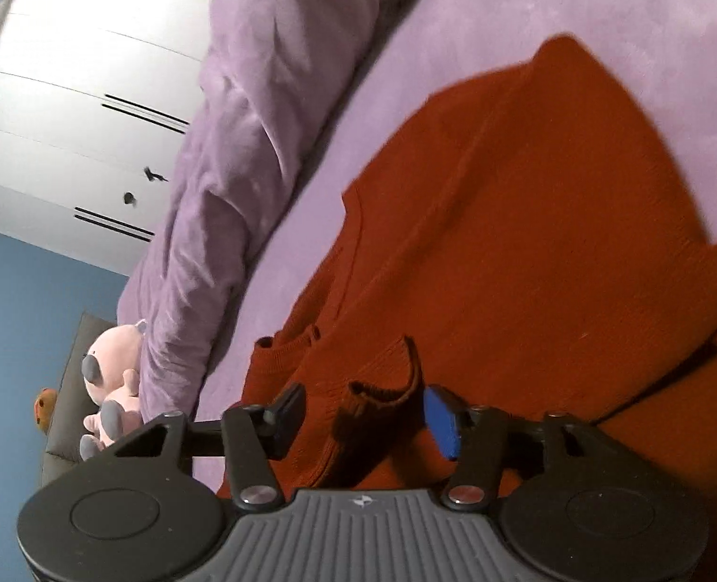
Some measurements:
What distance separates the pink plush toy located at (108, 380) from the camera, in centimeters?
The depth of the pink plush toy located at (108, 380) is 84.0 cm.
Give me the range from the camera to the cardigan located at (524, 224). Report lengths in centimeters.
Relative to the camera, the cardigan located at (524, 224) sits at a depth of 13.9 cm.
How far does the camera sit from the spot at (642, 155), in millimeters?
In camera coordinates, the spot at (642, 155) has a depth of 92 mm.
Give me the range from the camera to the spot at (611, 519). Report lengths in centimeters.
The spot at (611, 519) sits 3.9 cm from the camera.
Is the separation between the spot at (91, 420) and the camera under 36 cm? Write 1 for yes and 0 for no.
0
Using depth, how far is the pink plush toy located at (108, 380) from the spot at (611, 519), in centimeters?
In the real scene, the pink plush toy located at (108, 380) and the spot at (611, 519) are separated by 115.2 cm, point to point.
